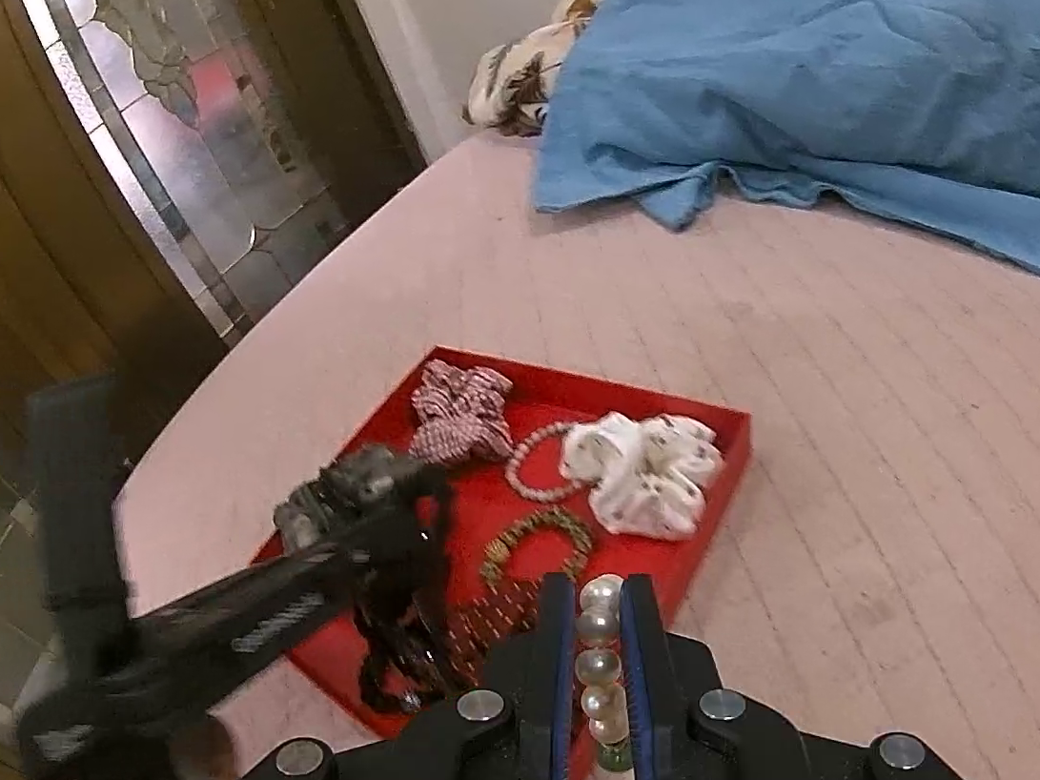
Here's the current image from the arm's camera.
In image pixel coordinates, with x growing rightward, does the striped pink scrunchie at (457,404) have a larger x value than the white scrunchie at (653,469)?
A: yes B: no
B
After swapping the positions of the white scrunchie at (653,469) and the striped pink scrunchie at (457,404) in an editor, which side of the striped pink scrunchie at (457,404) is the white scrunchie at (653,469) on, right or left?
A: right B: left
B
